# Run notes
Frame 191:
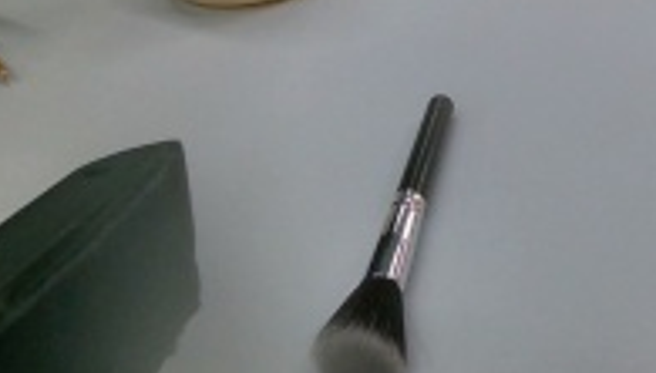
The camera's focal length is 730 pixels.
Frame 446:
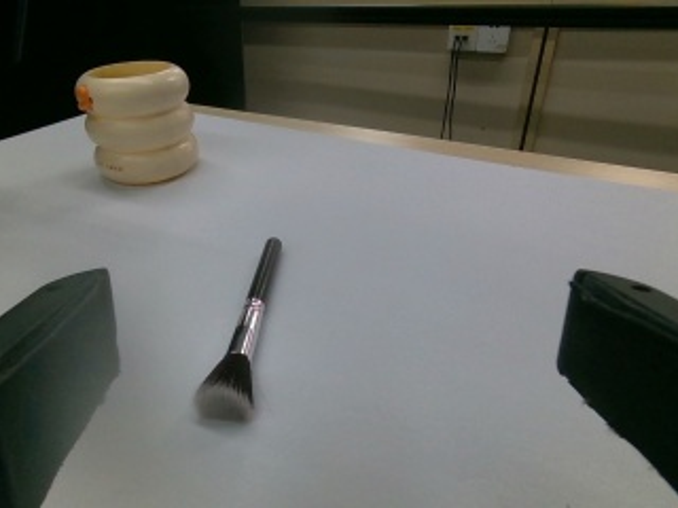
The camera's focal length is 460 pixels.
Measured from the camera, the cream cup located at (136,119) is 39.0 centimetres away.
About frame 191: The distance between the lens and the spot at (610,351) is 20.9 centimetres.
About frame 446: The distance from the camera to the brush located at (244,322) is 24.8 centimetres.
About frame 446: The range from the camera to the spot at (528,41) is 134.8 centimetres.
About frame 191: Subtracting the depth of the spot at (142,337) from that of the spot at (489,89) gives 25.6 centimetres.
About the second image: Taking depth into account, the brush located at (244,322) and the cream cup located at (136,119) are 24.6 centimetres apart.
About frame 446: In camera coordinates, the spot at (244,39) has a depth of 170.0 centimetres.
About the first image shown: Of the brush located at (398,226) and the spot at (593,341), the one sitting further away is the brush located at (398,226).
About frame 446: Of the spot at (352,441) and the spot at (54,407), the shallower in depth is the spot at (54,407).
